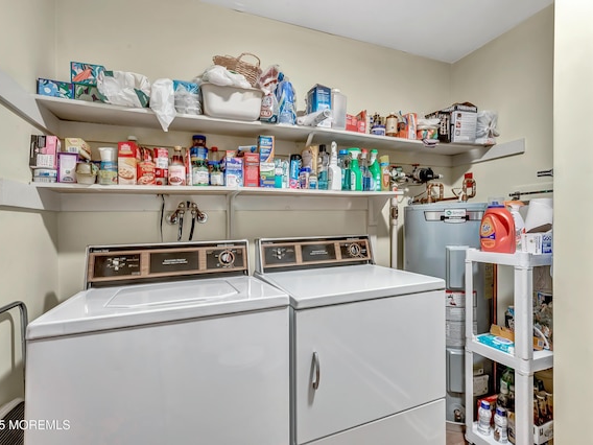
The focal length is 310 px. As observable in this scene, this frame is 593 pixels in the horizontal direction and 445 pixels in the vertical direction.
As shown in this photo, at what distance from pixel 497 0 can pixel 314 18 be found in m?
1.08

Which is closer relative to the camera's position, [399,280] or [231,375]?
[231,375]

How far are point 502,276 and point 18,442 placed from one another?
244cm

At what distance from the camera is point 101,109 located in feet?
4.66

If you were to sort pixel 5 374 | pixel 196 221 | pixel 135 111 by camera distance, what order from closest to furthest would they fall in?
pixel 5 374 → pixel 135 111 → pixel 196 221

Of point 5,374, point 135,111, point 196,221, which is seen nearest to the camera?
point 5,374

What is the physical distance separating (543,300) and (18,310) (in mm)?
2467

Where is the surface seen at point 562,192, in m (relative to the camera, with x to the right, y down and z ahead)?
(1.19, -0.13, 1.37)

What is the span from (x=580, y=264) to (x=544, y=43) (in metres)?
1.43

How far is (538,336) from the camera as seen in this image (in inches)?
60.9

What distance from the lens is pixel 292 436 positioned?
4.03 feet

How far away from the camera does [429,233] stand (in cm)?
200

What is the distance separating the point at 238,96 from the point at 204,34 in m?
0.60

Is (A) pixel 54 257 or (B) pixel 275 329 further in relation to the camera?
(A) pixel 54 257

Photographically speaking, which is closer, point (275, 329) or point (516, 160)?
point (275, 329)

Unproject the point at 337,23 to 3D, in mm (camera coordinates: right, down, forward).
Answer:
(272, -1304, 2021)

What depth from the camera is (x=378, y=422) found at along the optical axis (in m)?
1.35

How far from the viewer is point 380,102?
2294 mm

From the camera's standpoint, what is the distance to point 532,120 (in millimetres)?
1953

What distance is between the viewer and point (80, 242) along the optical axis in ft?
5.30

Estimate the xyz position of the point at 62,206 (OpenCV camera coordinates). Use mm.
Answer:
(-1176, -81, 1573)

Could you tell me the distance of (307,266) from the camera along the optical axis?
1.85m

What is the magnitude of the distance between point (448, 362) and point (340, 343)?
103 centimetres
